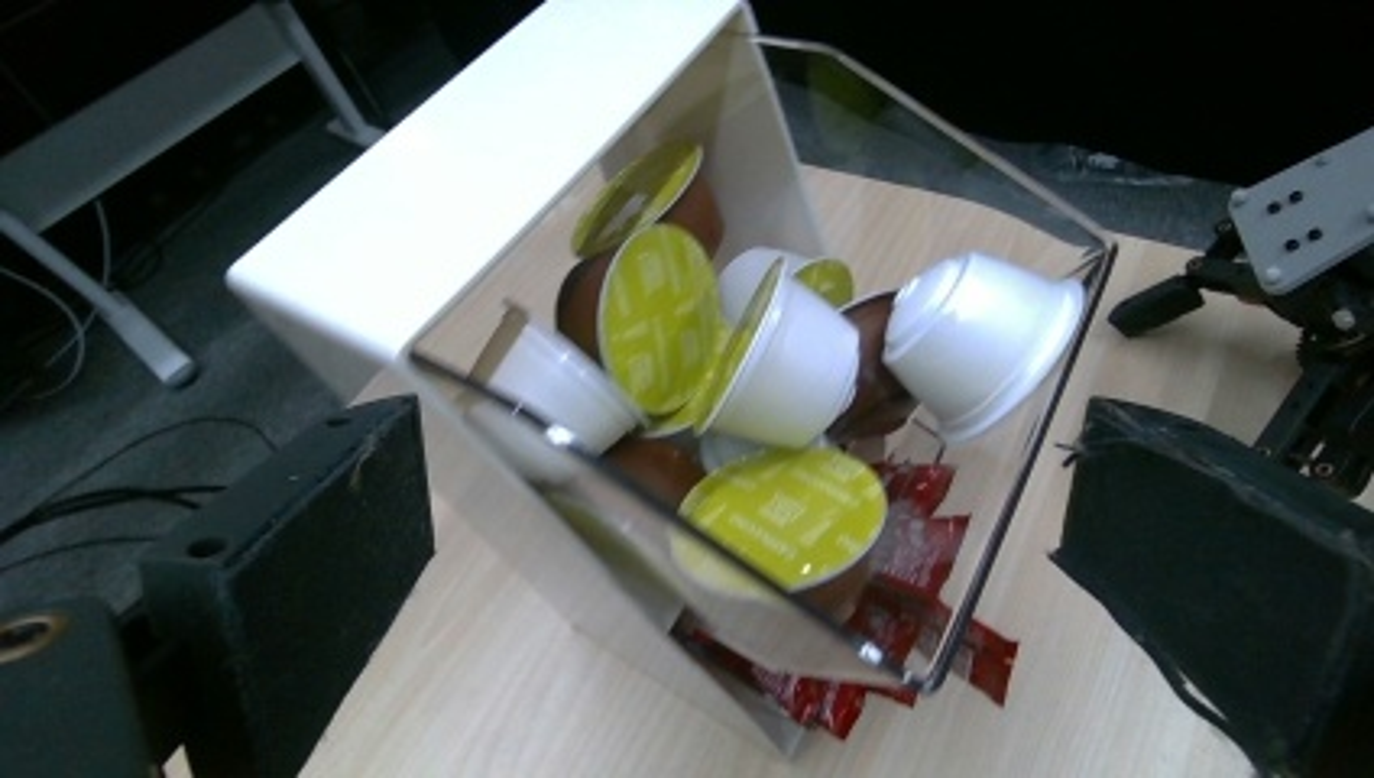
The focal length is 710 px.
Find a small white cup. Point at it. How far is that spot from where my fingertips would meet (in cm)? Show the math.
Where the fingertips would meet: at (747, 436), depth ≈ 11.4 cm
Small white cup: at (986, 316), depth ≈ 17.3 cm
Ahead = object depth - fingertip depth = 17.3 - 11.4 = 5.9 cm
Right of the fingertips ≈ 6.4 cm
Down from the fingertips ≈ -2.6 cm
Distance = √(ahead² + right² + down²) = √(5.9² + 6.4² + (-2.6)²) = 9.1 cm
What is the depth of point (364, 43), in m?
2.216
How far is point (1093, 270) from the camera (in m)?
0.179
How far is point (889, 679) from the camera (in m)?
0.127
